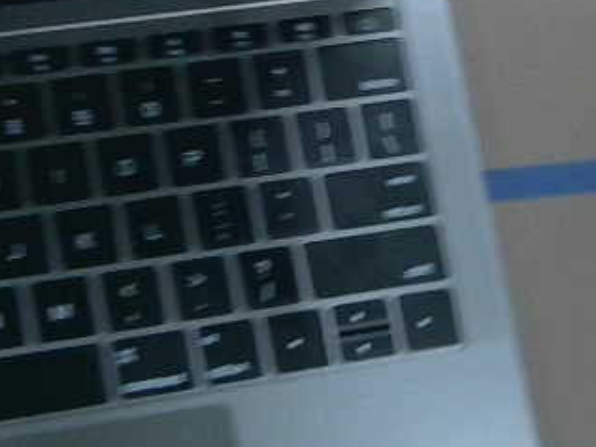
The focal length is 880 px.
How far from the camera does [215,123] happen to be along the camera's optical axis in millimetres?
244

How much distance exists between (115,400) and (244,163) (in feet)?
0.239

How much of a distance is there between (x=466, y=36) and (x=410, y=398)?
0.106m

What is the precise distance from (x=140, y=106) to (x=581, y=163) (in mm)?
130

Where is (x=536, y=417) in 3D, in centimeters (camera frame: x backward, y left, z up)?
(-25.8, -6.8, -5.5)

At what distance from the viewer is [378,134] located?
0.814 ft

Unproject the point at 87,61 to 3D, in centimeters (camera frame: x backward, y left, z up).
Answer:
(-24.1, 5.9, 4.5)

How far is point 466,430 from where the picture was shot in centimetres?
25.0

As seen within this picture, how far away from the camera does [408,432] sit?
248 mm

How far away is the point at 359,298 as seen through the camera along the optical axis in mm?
248

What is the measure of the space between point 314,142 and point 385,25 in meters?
0.040

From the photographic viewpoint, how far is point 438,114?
0.250m

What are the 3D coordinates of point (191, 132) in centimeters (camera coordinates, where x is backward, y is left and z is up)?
(-24.3, 3.0, 2.5)

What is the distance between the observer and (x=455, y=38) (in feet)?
0.826

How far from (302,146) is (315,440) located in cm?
8.1

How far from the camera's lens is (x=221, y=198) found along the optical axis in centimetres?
24.3

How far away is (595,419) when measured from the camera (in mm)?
259
